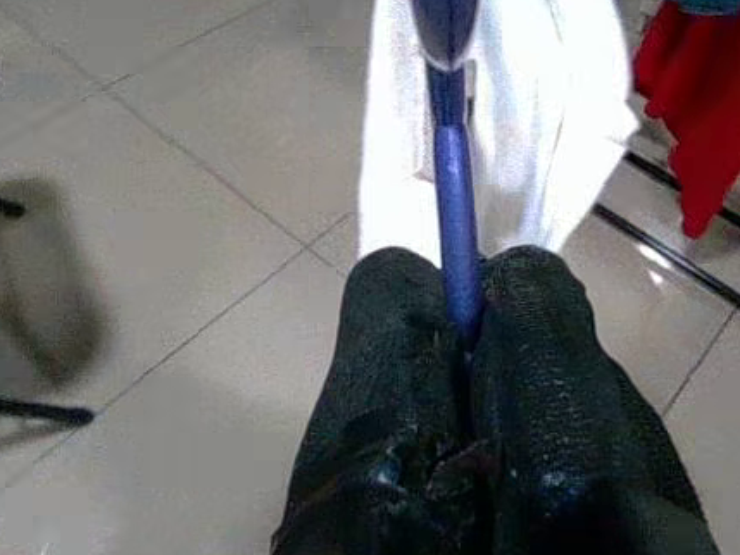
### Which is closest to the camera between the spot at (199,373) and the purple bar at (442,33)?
purple bar at (442,33)

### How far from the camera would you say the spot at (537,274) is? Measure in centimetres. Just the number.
8

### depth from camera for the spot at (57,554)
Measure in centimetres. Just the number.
87

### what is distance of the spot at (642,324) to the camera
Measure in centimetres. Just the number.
95

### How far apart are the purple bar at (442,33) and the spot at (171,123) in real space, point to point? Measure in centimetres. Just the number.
124

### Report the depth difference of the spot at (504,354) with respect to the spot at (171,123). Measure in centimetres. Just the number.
-117

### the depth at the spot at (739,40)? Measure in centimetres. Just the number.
76

